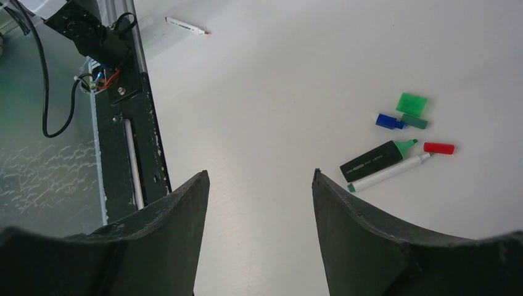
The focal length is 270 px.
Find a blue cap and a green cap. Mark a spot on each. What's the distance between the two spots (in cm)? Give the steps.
Blue cap: pixel (385, 121), depth ≈ 34.3 cm
Green cap: pixel (411, 104), depth ≈ 34.1 cm
Difference across the image ≈ 3.9 cm
Depth difference = 34.3 − 34.1 = 0.2 cm
Straight-line distance = √(difference across the image² + depth difference²) = √(3.9² + 0.2²) = 3.9 cm
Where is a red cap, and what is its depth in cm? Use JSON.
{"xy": [431, 147], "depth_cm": 32.2}
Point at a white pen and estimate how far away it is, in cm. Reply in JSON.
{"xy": [169, 20], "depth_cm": 52.4}
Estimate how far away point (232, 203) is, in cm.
38.3
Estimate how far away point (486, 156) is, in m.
0.309
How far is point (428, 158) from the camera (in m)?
0.326
